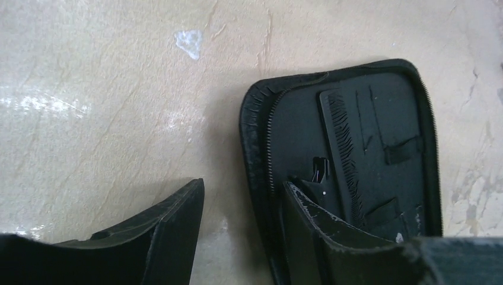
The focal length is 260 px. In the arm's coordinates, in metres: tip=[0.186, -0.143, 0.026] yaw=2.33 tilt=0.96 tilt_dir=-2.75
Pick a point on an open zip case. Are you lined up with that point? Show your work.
Open zip case: at (254, 136)
Where the gripper would land if lowered vertically: (230, 183)
Error right in the picture ≈ 0.008 m
Error up in the picture ≈ 0.029 m
Picture right, in the arm's axes = (cos(yaw), sin(yaw)) = (cos(2.33), sin(2.33)) = (-0.688, 0.725)
Picture up, in the arm's axes = (-sin(yaw), cos(yaw)) = (-0.725, -0.688)
Move = error right × picture right + error up × picture up = 0.008 × (-0.688, 0.725) + 0.029 × (-0.725, -0.688) = (-0.027, -0.014) m
Goal = tip + move = (0.186, -0.143) + (-0.027, -0.014) = (0.159, -0.157) m
Length of the move = √((-0.027)² + (-0.014)²) = 0.030 m
Lined up (within 0.02 m)? 0.030 ≥ 0.02, so no
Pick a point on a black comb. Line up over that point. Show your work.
Black comb: at (344, 149)
Where the gripper would land if lowered vertically: (230, 183)
Error right in the picture ≈ 0.090 m
Error up in the picture ≈ 0.022 m
Picture right, in the arm's axes = (cos(yaw), sin(yaw)) = (cos(2.33), sin(2.33)) = (-0.688, 0.725)
Picture up, in the arm's axes = (-sin(yaw), cos(yaw)) = (-0.725, -0.688)
Move = error right × picture right + error up × picture up = 0.090 × (-0.688, 0.725) + 0.022 × (-0.725, -0.688) = (-0.078, 0.050) m
Goal = tip + move = (0.186, -0.143) + (-0.078, 0.050) = (0.108, -0.093) m
Length of the move = √((-0.078)² + 0.050²) = 0.093 m
Lined up before moving (within 0.02 m)? 0.093 ≥ 0.02, so no
